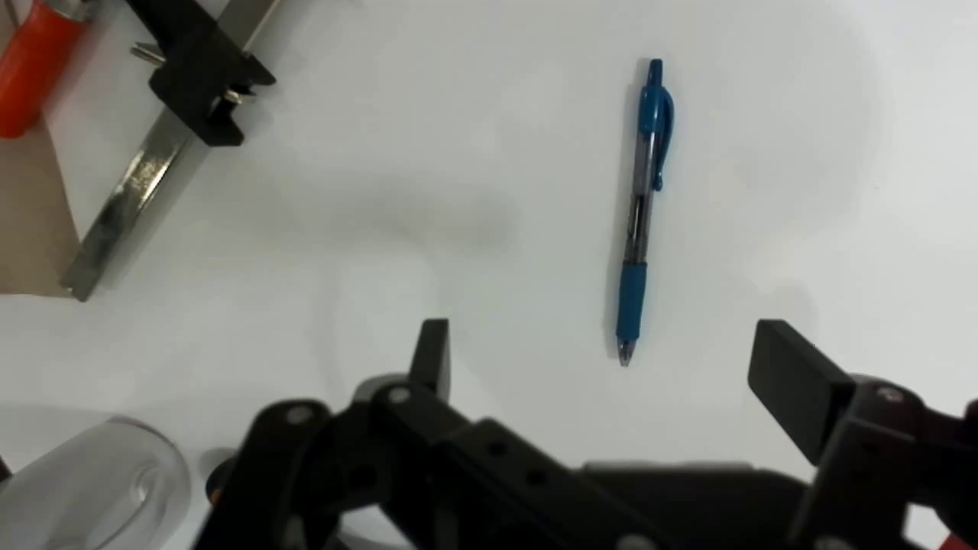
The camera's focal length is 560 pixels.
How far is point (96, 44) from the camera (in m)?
0.275
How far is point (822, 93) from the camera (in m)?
0.231
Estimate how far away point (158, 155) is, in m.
0.277
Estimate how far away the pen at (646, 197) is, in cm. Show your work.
Real size ≈ 13.9 cm
Opposite edges: (629, 362), (661, 61)
Size in the image = √((661 - 629)² + (362 - 61)²) = 303 px
Distance = focal length · real size / size in the image = 560 · 13.9 / 303 = 25.7 cm
